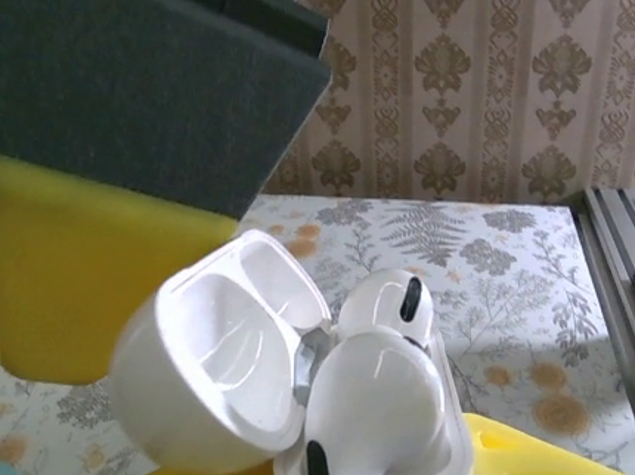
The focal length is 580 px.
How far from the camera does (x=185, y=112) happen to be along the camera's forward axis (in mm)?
87

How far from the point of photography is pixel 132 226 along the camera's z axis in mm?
83

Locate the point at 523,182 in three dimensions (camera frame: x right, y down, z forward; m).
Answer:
(0.271, -0.073, 0.735)

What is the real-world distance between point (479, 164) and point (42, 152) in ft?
2.331

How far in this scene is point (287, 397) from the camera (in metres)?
0.064

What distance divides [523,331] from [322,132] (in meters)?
0.403

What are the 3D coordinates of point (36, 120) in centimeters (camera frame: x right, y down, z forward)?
(-3.6, -1.5, 7.8)

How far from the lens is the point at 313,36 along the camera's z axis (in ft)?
0.352

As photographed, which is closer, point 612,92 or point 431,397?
point 431,397

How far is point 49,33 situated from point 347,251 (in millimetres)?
555

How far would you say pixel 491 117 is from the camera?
2.316ft

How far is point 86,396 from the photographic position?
0.464 m

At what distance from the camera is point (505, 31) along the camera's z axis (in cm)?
65.5

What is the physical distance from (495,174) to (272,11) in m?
0.682

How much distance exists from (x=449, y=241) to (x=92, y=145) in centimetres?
57.7

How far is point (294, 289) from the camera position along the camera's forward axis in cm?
9.4

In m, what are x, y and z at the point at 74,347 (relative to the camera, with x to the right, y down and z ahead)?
(-0.038, 0.017, 0.093)

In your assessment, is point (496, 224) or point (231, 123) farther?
point (496, 224)

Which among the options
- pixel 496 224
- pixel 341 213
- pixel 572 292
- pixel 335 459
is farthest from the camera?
pixel 341 213

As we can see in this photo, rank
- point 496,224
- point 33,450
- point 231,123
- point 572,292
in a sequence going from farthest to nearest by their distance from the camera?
point 496,224 → point 572,292 → point 33,450 → point 231,123

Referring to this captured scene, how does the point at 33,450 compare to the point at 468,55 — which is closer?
the point at 33,450

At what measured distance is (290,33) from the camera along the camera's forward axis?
10.5 centimetres

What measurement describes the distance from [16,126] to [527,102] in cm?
69.4
